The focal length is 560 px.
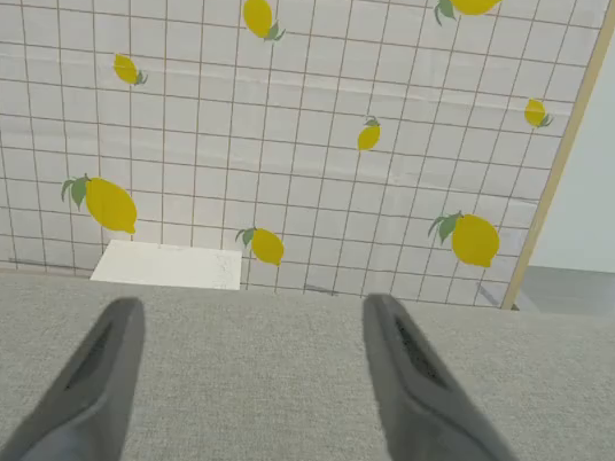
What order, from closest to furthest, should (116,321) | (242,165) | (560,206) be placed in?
1. (116,321)
2. (242,165)
3. (560,206)

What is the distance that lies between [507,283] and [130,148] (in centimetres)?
64.9

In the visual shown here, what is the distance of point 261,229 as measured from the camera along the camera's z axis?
2.933ft

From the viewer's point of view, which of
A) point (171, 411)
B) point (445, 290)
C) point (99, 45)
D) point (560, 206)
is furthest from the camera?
point (560, 206)

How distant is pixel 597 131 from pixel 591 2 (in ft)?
1.076

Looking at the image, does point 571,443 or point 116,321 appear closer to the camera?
point 116,321

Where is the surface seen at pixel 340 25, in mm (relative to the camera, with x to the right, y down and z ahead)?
(40, -273, 781)

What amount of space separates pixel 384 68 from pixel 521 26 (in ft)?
0.606

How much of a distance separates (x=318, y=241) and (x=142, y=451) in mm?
683

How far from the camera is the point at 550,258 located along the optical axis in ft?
3.866

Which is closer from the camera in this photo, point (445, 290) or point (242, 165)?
point (242, 165)

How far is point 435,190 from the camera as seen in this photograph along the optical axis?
894mm

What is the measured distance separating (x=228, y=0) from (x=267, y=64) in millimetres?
97

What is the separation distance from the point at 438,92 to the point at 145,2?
0.419 meters

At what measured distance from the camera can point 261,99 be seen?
31.82 inches

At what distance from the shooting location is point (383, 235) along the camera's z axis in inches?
36.10

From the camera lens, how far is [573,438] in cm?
29.7

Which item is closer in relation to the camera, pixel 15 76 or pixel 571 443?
pixel 571 443

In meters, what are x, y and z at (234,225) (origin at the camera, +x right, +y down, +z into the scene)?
(-0.117, -0.009, 0.886)

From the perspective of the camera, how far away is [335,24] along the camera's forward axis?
78.0 centimetres

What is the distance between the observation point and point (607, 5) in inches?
31.80

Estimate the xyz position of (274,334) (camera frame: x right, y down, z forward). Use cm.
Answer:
(-2.1, 6.5, 35.1)

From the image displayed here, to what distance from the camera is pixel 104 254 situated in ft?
2.757
